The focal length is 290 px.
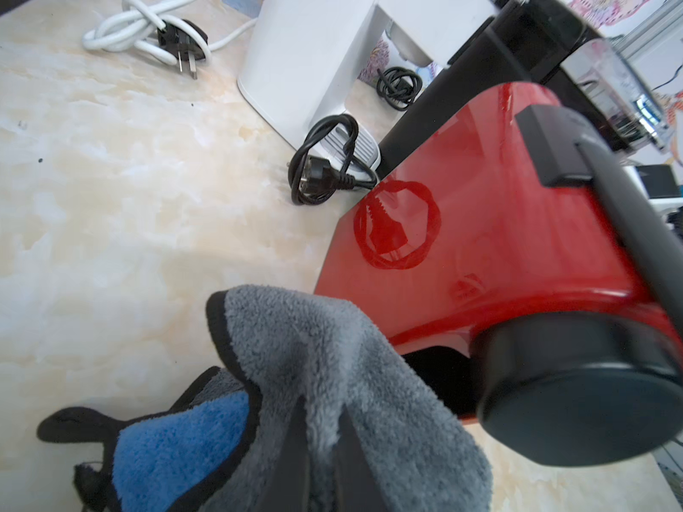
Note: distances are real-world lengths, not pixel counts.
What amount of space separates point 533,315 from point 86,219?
260 millimetres

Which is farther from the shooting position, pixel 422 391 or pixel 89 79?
pixel 89 79

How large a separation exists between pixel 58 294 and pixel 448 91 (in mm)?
397

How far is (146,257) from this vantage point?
0.196 meters

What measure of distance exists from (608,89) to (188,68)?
39.4 centimetres

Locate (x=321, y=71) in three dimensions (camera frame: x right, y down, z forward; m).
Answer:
(-0.020, -0.161, 0.263)

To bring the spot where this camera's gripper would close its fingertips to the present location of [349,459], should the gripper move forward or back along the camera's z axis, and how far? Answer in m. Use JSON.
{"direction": "back", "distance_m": 0.028}

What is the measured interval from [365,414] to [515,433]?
0.220 ft

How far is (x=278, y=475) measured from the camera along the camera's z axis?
6.2cm

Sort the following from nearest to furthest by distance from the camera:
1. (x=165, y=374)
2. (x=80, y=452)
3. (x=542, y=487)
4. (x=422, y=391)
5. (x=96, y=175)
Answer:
(x=422, y=391), (x=80, y=452), (x=165, y=374), (x=96, y=175), (x=542, y=487)

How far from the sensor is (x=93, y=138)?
213mm

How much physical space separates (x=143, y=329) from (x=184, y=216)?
89 mm

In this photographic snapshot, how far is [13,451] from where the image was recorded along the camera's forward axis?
12.7cm

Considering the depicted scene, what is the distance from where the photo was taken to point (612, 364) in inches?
3.56

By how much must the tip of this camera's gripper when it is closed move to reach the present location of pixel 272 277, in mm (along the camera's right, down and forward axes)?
(-54, -32, 149)

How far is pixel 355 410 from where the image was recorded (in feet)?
0.267

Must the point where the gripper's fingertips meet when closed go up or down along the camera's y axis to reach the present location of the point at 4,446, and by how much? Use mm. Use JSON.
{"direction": "down", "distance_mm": 36}

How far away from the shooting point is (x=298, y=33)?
259 millimetres

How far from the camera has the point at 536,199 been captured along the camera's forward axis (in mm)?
124

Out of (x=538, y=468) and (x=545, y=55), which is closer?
(x=545, y=55)

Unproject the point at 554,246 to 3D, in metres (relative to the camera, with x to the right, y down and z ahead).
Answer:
(0.077, -0.003, 0.110)

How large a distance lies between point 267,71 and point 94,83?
15.6 cm

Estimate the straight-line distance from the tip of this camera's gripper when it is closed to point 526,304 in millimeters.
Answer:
79

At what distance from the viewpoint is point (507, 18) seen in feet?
0.967

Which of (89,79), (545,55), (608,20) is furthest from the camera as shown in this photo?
(608,20)

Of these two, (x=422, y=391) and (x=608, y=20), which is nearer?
(x=422, y=391)

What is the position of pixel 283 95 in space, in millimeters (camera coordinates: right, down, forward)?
(-62, -157, 293)
